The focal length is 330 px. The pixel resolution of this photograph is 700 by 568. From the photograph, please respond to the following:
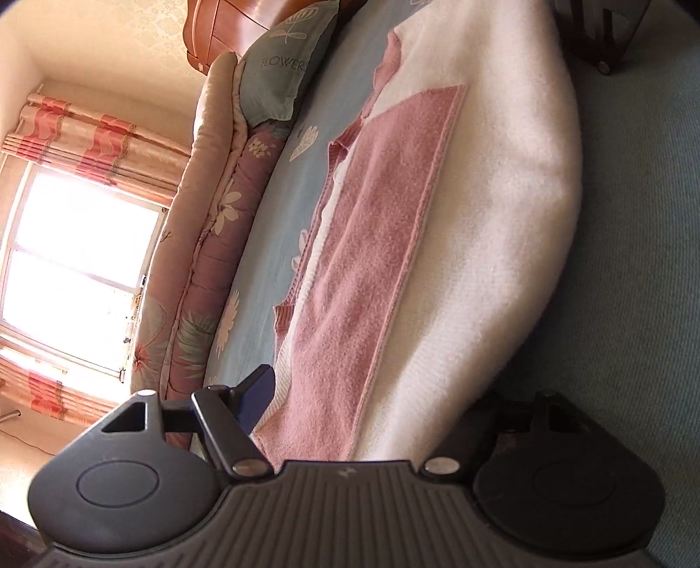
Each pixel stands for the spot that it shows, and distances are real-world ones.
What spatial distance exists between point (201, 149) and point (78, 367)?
2285 mm

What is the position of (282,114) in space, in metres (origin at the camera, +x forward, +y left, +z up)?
(0.673, 0.151, 0.426)

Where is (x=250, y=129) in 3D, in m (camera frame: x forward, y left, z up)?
(0.799, 0.269, 0.462)

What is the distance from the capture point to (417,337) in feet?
0.476

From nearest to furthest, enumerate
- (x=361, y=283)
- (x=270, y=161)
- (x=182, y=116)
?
(x=361, y=283) → (x=270, y=161) → (x=182, y=116)

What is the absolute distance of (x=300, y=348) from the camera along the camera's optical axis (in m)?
0.253

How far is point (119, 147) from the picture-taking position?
1.751 meters

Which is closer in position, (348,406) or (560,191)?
(560,191)

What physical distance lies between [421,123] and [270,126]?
0.701m

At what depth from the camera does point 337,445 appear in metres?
0.181

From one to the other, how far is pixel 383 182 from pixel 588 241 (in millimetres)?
133

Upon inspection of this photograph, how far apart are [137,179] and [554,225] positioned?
2435 mm

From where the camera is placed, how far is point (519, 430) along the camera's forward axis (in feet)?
0.259

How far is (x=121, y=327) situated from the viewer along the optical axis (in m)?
2.095

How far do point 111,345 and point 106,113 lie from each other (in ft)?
6.003

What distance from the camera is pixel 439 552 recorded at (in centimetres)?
3.9

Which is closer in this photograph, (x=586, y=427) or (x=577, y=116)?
(x=586, y=427)

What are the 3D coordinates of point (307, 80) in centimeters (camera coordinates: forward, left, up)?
(67.2, 9.6, 52.9)

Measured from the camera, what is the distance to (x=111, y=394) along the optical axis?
1914mm

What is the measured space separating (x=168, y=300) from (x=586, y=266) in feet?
2.786

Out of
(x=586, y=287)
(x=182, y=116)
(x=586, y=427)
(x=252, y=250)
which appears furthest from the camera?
(x=182, y=116)

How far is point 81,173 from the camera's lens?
1.604 m

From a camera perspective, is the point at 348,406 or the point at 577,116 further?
the point at 348,406
